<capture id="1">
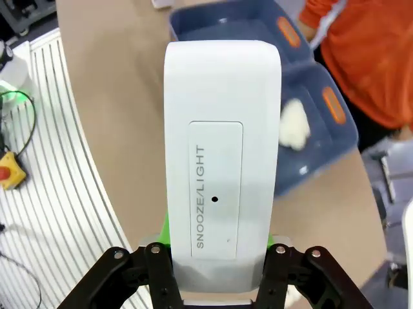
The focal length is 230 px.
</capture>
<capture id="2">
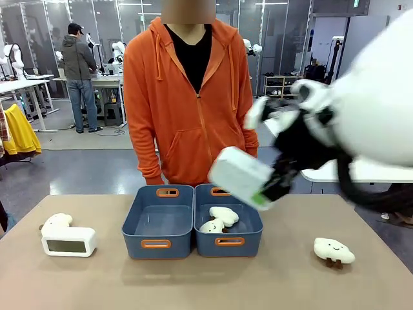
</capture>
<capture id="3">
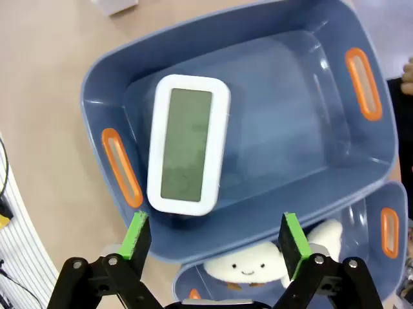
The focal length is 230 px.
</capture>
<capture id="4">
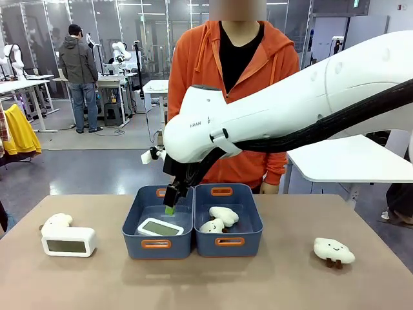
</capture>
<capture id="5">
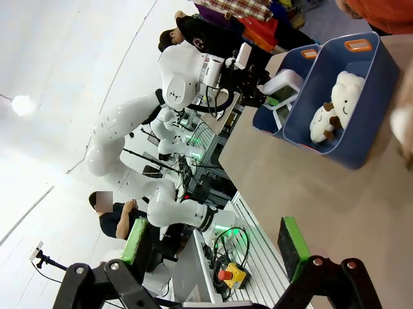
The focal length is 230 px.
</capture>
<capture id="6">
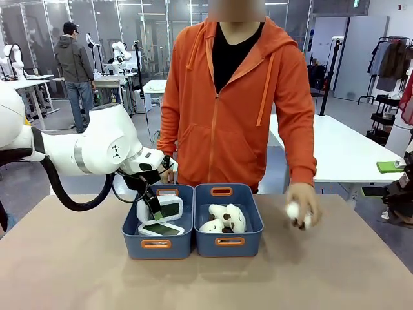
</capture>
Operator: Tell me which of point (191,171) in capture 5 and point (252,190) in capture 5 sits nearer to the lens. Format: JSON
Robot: {"result": "point (252,190) in capture 5"}
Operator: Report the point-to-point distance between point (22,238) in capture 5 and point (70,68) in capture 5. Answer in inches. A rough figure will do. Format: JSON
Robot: {"result_in": 99}
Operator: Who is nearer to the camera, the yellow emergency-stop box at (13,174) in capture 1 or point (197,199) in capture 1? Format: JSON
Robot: {"result": "point (197,199) in capture 1"}
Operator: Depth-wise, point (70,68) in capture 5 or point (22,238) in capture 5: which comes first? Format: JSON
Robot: {"result": "point (22,238) in capture 5"}
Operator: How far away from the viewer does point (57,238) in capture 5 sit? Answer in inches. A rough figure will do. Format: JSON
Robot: {"result_in": 92}
